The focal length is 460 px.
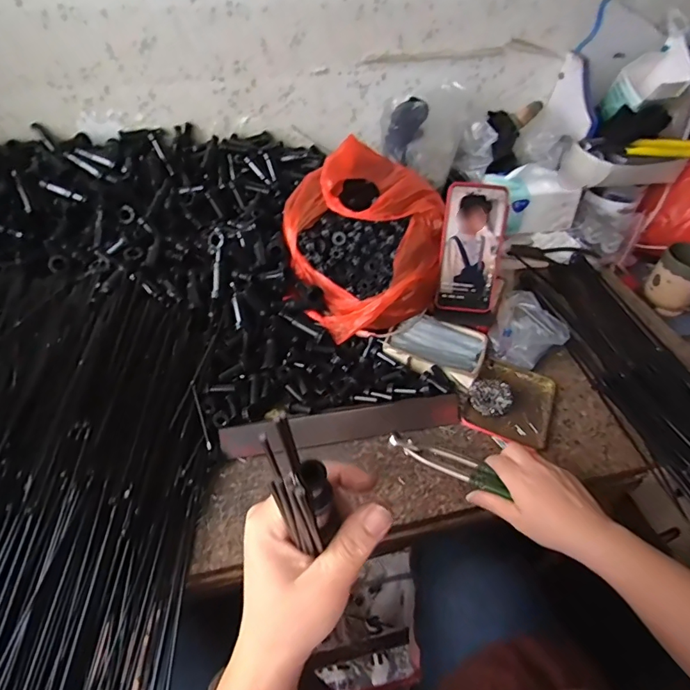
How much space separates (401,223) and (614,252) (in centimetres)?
44.5

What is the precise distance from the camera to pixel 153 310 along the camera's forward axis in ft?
1.93

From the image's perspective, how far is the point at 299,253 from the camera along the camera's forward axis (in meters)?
0.63

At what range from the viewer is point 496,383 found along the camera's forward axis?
23.75 inches

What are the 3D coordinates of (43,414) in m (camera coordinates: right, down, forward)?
(-0.315, 0.073, 0.482)

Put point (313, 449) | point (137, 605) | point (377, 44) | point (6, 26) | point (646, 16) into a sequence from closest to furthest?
1. point (137, 605)
2. point (313, 449)
3. point (6, 26)
4. point (377, 44)
5. point (646, 16)

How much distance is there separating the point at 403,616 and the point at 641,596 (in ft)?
2.92

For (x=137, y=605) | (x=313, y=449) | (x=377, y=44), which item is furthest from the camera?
(x=377, y=44)

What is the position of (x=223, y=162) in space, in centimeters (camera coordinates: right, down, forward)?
(-20.5, -30.8, 77.9)

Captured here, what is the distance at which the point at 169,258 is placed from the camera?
661 mm

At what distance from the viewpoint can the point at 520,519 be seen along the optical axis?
43.8 cm

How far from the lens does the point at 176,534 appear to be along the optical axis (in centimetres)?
46.2

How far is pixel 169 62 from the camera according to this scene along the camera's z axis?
2.302 ft

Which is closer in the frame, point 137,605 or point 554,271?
point 137,605

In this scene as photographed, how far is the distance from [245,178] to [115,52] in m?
0.25

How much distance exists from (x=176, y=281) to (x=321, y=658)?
94.0 cm

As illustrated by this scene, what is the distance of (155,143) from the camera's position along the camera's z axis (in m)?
0.73

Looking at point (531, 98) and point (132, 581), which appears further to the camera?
point (531, 98)

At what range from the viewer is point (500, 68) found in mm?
849

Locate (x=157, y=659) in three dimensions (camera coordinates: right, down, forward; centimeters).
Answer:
(-16.7, 28.0, 41.1)

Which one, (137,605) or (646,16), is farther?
(646,16)

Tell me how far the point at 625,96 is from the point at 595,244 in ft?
0.95

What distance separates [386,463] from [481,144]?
22.90 inches
